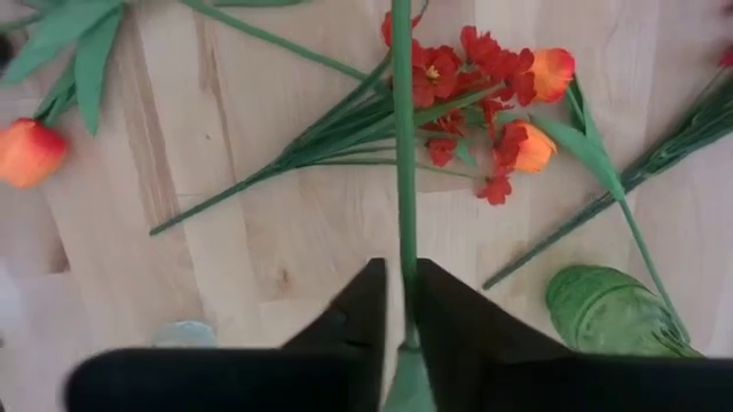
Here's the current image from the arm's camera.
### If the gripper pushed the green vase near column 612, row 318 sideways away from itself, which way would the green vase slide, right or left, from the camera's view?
right

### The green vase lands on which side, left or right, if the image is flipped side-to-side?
left

